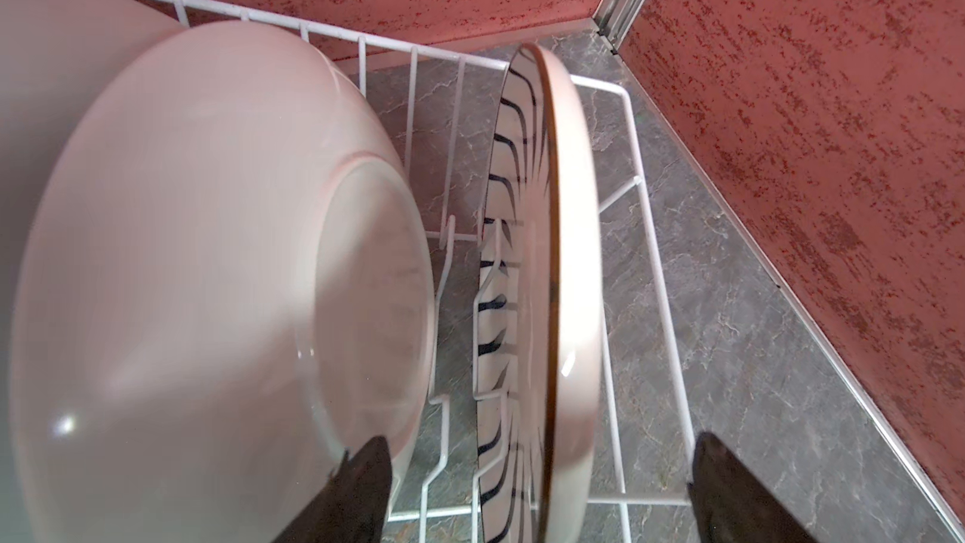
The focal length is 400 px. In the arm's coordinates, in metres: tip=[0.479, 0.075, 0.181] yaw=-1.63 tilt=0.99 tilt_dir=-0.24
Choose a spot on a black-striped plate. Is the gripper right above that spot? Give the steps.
Black-striped plate: at (567, 267)
Spot straight below the gripper: (533, 461)
Gap right in the image ≈ 0.003 m
Gap up in the image ≈ 0.037 m
Image right, in the arm's axes = (cos(yaw), sin(yaw)) = (cos(-1.63), sin(-1.63)) = (-0.059, -0.998)
Image up, in the arm's axes = (-sin(yaw), cos(yaw)) = (0.998, -0.059)
Move = gap right × image right + gap up × image up = 0.003 × (-0.059, -0.998) + 0.037 × (0.998, -0.059) = (0.037, -0.005) m
Goal = tip + move = (0.479, 0.075) + (0.037, -0.005) = (0.516, 0.070) m
Distance to move = √(0.037² + (-0.005)²) = 0.037 m
Lined up (within 0.02 m)? 0.037 ≥ 0.02, so no
